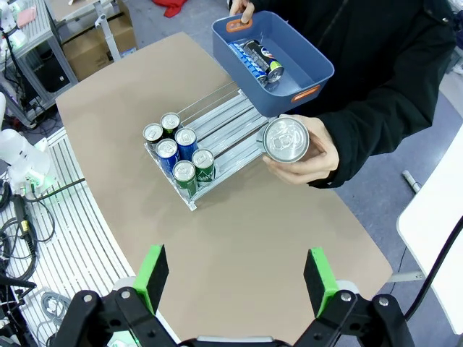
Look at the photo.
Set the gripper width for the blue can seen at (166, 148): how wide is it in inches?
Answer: It's about 1.8 inches across.
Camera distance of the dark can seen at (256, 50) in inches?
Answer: 24.0 inches, roughly.
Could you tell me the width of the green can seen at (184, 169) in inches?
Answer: Somewhere near 1.8 inches.
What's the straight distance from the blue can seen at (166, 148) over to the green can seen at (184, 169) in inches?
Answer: Around 2.8 inches, point to point.
